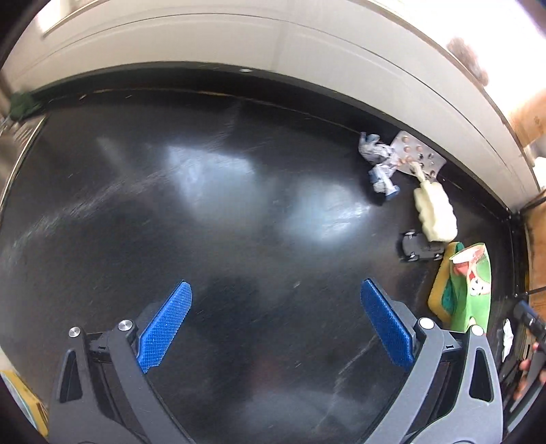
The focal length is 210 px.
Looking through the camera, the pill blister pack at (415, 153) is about twenty-six centimetres away.
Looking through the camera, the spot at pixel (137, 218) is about seventeen centimetres away.
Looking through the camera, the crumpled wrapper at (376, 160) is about twenty-three centimetres away.
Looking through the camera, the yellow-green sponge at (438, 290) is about nineteen centimetres away.
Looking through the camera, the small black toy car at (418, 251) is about twenty-one centimetres away.
